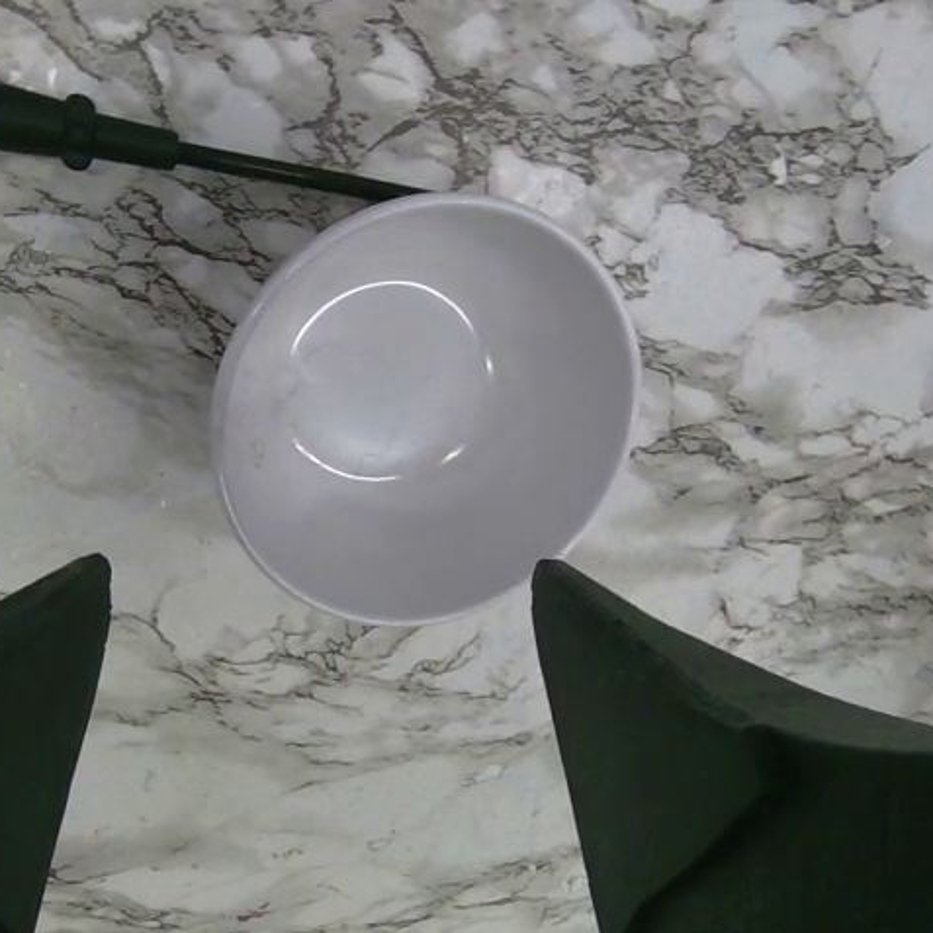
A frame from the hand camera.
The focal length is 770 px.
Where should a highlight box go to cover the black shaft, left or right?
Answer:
left
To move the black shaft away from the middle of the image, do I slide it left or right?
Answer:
left
